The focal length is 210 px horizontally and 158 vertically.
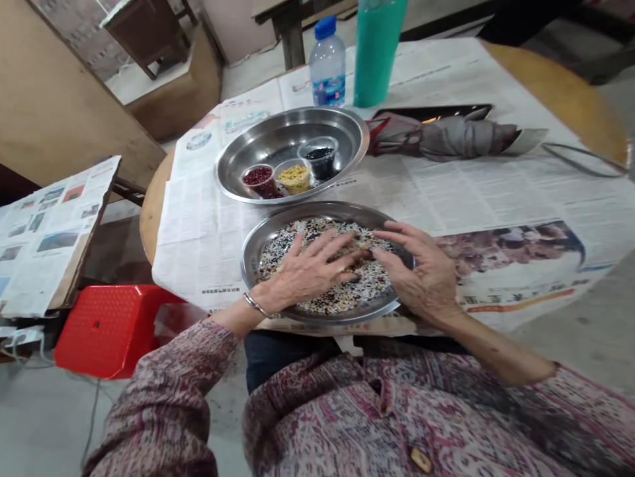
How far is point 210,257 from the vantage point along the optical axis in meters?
0.394

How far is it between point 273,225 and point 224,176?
0.582 feet

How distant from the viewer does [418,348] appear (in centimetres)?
37.1

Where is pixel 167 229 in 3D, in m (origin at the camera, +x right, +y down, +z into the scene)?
(-0.360, -0.034, 0.442)

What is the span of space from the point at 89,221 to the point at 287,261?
87.3cm

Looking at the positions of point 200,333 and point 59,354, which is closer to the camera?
point 200,333

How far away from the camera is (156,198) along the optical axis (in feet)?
1.650

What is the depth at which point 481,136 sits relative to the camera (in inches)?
15.41

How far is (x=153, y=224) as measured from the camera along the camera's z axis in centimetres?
45.7

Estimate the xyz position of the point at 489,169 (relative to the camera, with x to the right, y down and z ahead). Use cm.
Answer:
(23.2, -13.2, 41.9)

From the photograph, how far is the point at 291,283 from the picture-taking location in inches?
11.88

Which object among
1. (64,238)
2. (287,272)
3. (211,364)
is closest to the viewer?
(211,364)

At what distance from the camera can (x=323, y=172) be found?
0.427 meters

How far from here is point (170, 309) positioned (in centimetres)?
90.0

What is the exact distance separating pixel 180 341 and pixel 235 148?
45.5cm

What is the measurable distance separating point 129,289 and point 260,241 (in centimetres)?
46.7

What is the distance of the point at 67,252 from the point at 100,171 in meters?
0.522

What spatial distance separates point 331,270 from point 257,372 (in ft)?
0.871

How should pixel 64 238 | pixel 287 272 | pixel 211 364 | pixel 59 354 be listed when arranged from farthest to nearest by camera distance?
pixel 64 238
pixel 59 354
pixel 287 272
pixel 211 364

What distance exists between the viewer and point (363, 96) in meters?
0.493

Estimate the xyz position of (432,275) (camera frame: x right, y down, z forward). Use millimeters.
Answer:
(117, 54, 289)

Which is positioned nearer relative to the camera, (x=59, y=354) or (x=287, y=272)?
(x=287, y=272)
